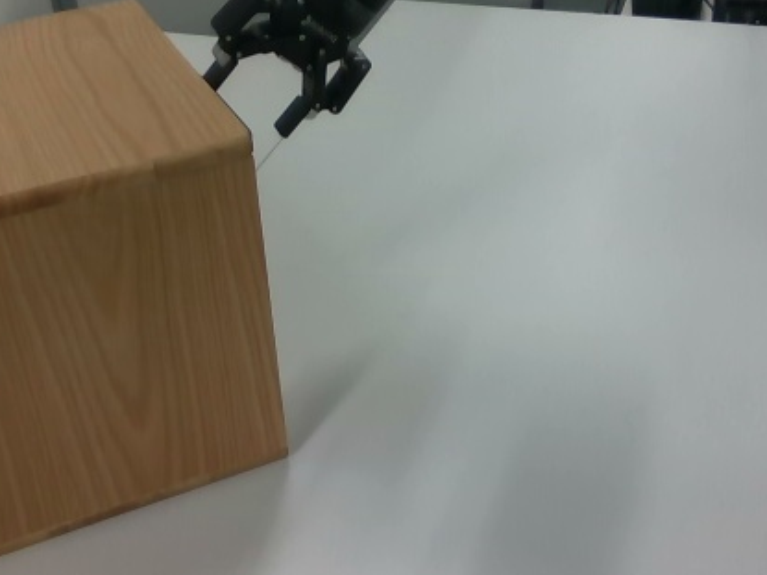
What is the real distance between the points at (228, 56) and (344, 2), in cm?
11.1
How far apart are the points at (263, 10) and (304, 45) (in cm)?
5.5
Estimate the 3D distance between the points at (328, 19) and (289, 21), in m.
0.036
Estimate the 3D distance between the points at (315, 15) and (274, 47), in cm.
4.4
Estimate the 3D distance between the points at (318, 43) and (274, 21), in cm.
4.6
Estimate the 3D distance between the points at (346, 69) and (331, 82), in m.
0.024
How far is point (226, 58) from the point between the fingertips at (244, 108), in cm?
6.2
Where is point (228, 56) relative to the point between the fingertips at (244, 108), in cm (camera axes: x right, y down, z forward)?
-1.1, -3.6, -5.1
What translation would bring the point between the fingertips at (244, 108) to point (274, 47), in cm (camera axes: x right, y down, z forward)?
2.9, -4.3, -5.2
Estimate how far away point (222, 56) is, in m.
0.971
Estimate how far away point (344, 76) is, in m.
1.033
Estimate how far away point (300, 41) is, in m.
0.974
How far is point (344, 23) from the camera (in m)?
0.957
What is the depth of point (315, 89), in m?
1.023
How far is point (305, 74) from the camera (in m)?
1.031
